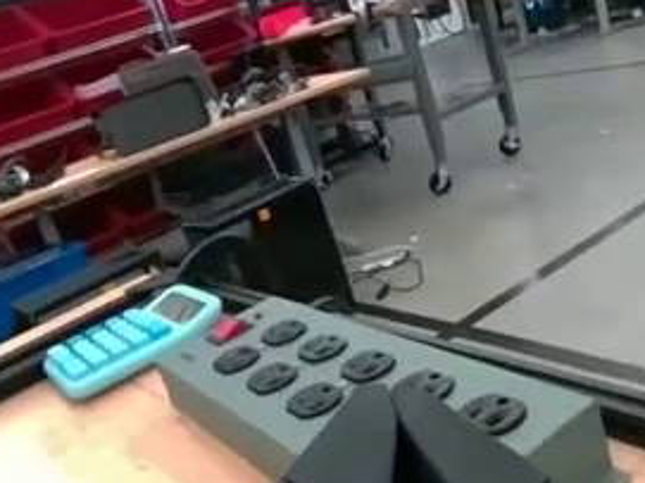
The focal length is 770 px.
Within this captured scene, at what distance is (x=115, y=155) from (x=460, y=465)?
312.7 centimetres

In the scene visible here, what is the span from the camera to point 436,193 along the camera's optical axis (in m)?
3.872

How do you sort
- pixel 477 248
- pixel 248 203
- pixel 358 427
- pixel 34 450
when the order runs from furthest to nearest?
pixel 477 248 → pixel 248 203 → pixel 34 450 → pixel 358 427

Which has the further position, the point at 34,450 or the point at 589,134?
the point at 589,134

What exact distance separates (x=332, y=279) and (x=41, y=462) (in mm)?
2208

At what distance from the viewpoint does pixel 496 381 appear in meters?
0.387

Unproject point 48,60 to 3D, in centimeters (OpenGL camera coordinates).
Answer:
(-120.7, 79.5, -343.1)

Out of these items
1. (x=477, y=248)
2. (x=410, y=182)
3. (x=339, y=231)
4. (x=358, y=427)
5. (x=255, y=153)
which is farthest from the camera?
(x=410, y=182)

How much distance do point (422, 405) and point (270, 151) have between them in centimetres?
353.8

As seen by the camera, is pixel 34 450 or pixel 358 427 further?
pixel 34 450

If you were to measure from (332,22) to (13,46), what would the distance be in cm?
158.1

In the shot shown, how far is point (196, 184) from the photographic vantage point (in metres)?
3.461

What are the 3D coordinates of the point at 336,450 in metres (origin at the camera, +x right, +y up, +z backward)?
(0.001, -0.022, -0.081)

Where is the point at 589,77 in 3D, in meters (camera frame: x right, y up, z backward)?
(1.774, 1.090, -5.215)

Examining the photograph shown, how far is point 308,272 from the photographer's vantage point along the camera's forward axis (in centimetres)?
268.7

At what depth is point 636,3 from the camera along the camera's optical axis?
6309 millimetres

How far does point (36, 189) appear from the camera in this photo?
291.9 centimetres

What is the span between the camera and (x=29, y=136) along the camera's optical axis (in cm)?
332.6

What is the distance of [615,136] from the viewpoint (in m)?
3.864

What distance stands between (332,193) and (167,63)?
149.2 cm

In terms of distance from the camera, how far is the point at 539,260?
2.736 metres

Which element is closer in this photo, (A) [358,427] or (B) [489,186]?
(A) [358,427]

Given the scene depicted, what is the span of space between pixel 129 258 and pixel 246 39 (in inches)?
90.35
